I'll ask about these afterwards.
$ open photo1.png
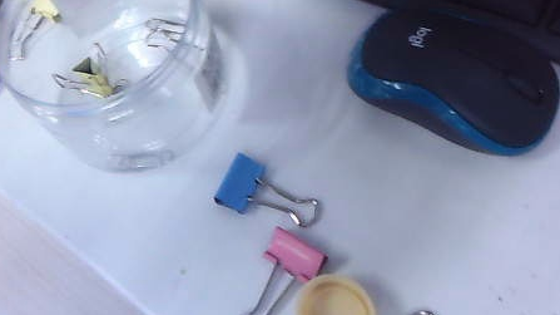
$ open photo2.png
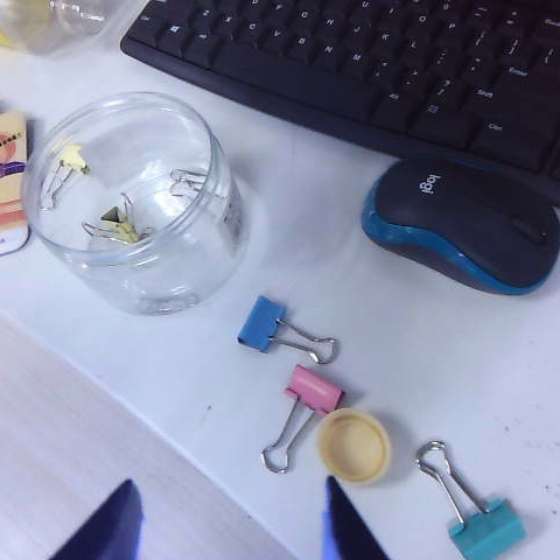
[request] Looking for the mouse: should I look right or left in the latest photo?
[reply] right
